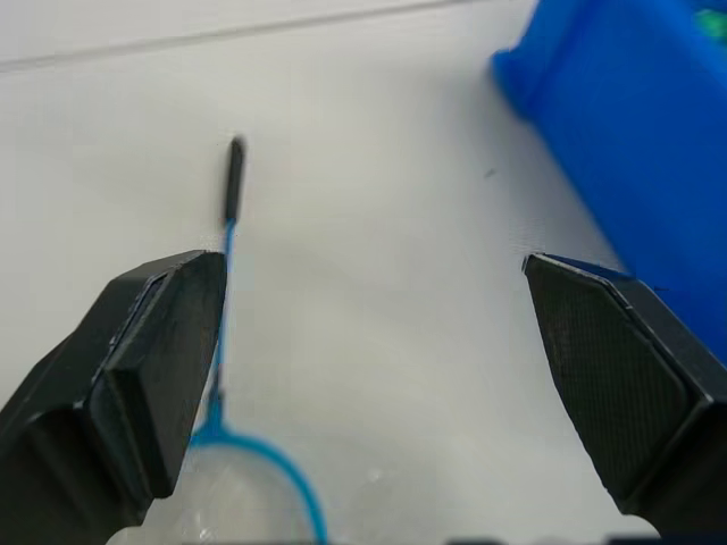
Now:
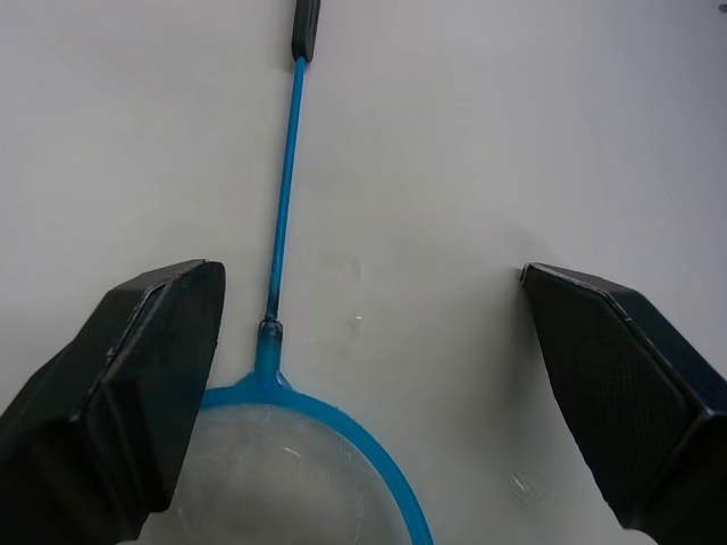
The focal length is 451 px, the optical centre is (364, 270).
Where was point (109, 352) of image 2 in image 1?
on the gripper
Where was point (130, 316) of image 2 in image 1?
on the gripper
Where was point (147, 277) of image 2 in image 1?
on the gripper
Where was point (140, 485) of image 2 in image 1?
on the gripper
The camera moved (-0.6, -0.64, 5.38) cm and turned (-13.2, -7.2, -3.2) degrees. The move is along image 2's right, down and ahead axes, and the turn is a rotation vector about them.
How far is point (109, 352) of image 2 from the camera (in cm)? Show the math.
Same point in image 1: it moves with the camera, so can't triangulate
Depth by eye ≈ 5.9 cm
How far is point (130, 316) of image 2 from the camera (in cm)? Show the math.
Same point in image 1: it moves with the camera, so can't triangulate
Depth by eye ≈ 6.4 cm
